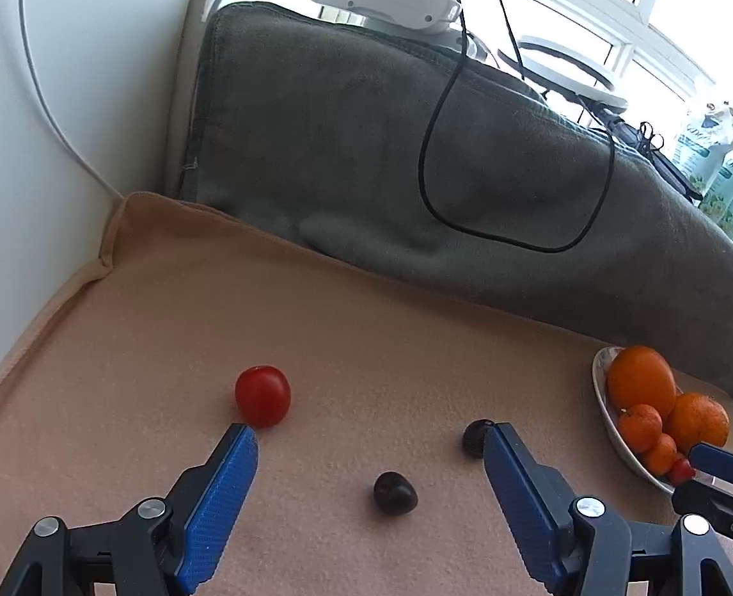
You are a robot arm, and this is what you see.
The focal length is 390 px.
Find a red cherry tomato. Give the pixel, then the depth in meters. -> <261, 395>, 0.193 m
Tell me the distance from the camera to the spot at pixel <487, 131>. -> It's 0.250 m away.
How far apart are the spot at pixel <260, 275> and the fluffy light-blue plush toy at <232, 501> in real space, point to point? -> This image doesn't seem to have a fluffy light-blue plush toy in it.
